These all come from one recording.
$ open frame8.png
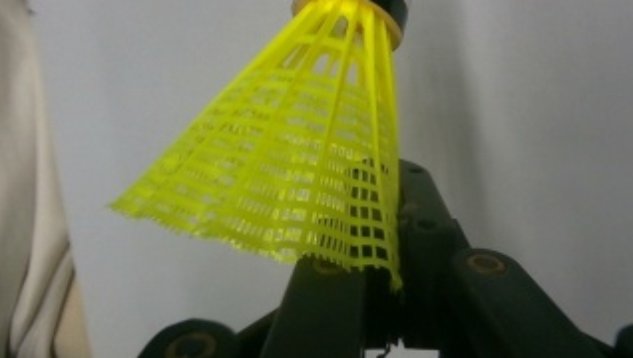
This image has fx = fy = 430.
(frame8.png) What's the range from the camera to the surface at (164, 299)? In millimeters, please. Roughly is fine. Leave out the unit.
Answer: 188
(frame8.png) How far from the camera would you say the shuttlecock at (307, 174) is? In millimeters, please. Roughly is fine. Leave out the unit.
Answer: 74
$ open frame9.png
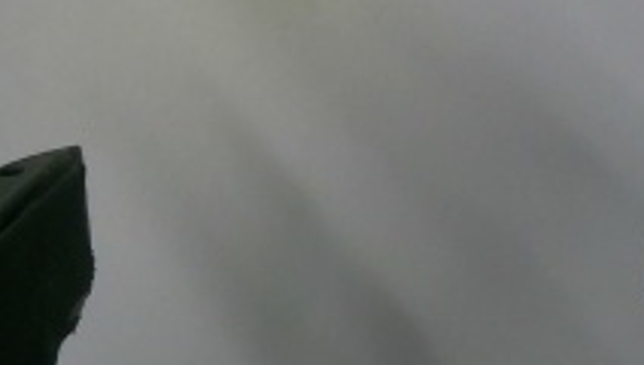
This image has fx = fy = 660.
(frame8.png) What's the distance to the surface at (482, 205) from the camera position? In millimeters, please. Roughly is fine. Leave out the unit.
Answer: 157
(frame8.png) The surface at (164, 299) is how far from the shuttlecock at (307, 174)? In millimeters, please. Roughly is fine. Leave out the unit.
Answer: 140
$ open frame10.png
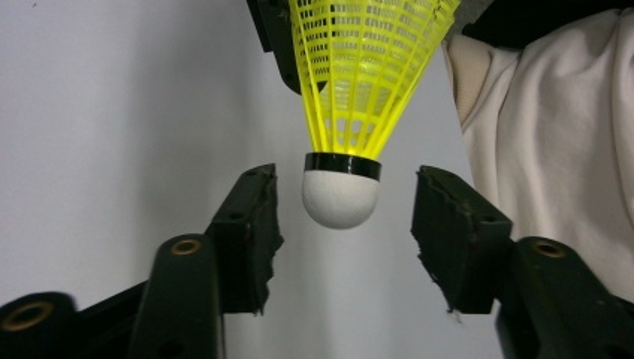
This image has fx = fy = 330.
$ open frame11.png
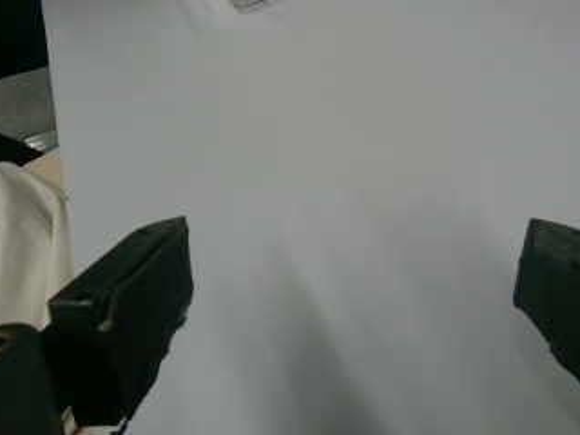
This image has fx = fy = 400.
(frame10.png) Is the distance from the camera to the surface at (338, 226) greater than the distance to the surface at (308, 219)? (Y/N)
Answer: N
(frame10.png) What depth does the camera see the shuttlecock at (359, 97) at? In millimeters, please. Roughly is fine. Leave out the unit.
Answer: 106
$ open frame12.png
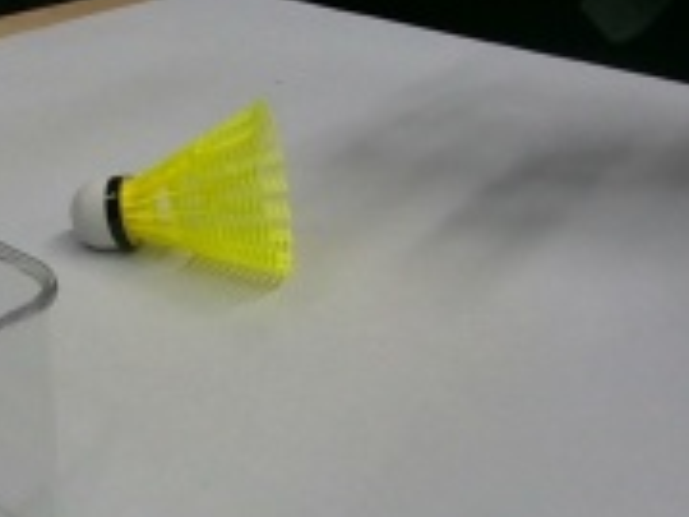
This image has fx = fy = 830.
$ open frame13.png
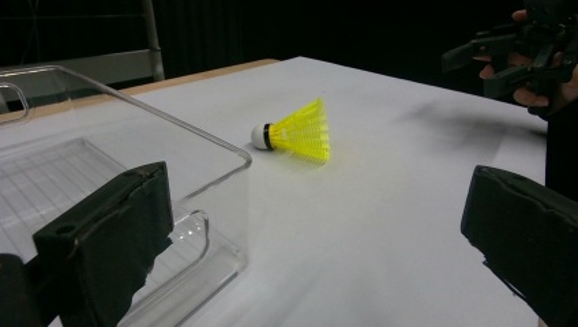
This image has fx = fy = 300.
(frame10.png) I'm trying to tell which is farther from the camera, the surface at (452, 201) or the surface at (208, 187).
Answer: surface at (208, 187)
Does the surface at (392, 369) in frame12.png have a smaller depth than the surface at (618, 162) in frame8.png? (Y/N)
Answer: N
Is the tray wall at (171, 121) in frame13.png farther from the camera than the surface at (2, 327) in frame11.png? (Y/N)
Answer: Y
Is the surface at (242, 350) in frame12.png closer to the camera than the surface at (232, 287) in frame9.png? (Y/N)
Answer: N
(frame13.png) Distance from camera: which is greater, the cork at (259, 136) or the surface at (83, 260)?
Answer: cork at (259, 136)
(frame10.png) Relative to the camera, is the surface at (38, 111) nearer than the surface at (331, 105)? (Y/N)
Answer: N
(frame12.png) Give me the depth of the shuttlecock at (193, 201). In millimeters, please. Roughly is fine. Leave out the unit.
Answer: 296
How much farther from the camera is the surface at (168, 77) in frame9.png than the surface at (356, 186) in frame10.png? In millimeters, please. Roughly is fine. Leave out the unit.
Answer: 97
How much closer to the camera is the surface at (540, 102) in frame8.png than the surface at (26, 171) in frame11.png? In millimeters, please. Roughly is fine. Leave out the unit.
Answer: 198
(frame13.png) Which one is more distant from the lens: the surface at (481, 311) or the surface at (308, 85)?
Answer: surface at (308, 85)
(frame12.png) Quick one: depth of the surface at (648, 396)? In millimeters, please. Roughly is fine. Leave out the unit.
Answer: 281
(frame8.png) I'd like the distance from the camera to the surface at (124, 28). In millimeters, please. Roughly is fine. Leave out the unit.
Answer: 186
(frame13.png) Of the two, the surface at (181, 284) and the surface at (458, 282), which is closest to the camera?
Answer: surface at (181, 284)
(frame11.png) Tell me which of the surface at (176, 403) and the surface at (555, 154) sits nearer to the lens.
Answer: surface at (176, 403)
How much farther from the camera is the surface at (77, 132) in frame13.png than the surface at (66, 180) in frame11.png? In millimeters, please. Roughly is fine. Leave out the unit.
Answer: 67
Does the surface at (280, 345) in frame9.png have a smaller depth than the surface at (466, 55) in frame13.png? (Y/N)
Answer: Y
